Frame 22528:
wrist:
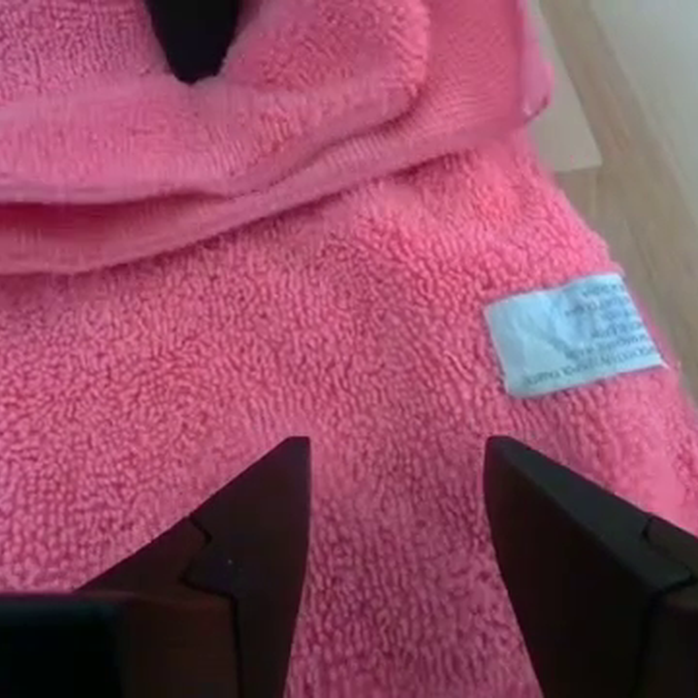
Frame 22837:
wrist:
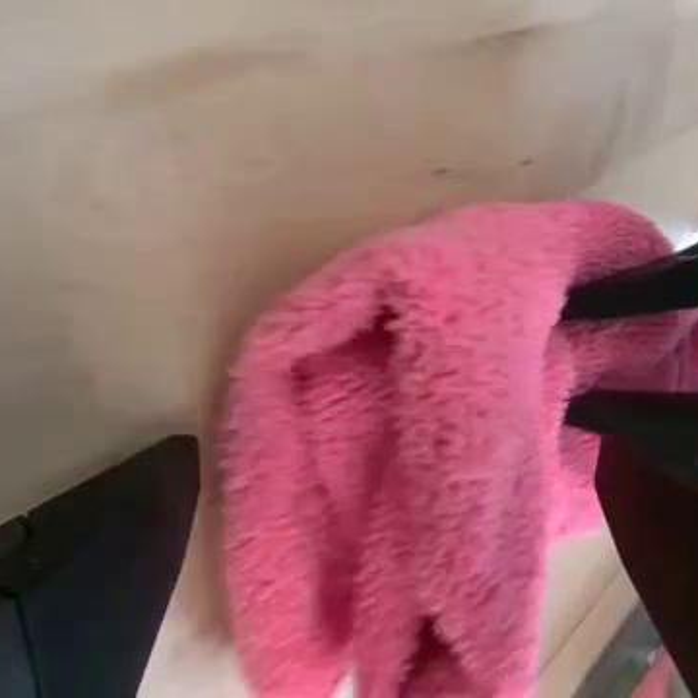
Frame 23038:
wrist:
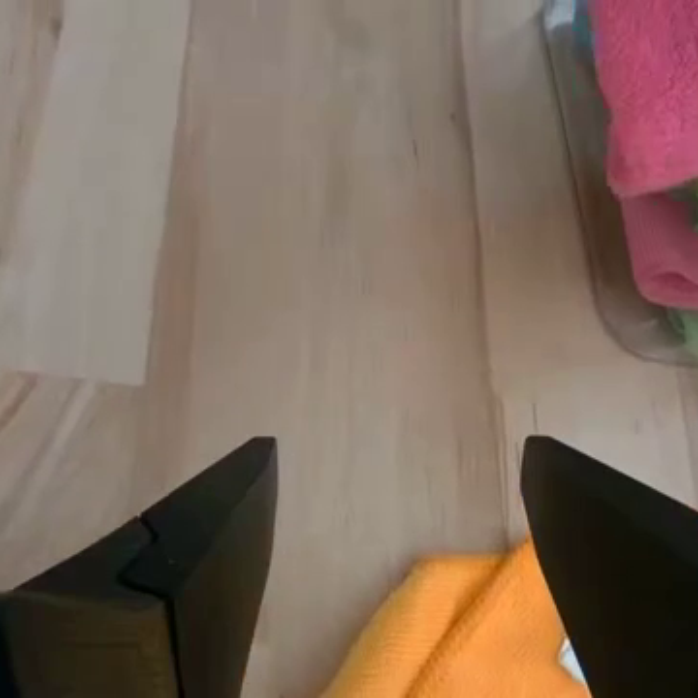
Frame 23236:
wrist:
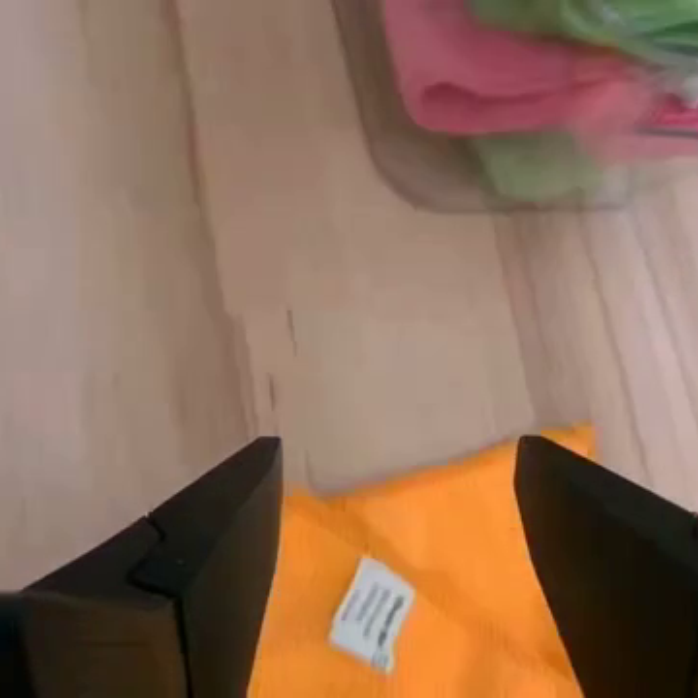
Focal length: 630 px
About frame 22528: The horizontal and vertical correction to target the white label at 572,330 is 3.1 cm to the right and 1.8 cm up.
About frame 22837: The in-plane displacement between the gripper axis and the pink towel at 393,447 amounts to 0.3 cm to the left and 0.0 cm up.
